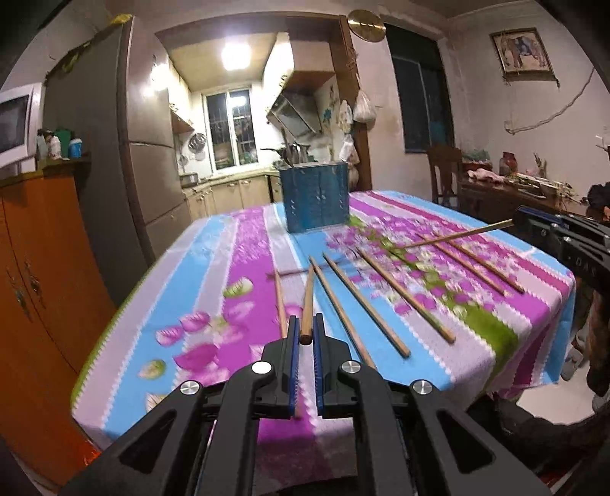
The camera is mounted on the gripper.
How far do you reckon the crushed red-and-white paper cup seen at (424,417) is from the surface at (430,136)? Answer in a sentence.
I can't spot any crushed red-and-white paper cup.
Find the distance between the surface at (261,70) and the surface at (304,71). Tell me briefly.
1.67 meters or so.
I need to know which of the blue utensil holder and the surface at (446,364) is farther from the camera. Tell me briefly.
Looks like the blue utensil holder.
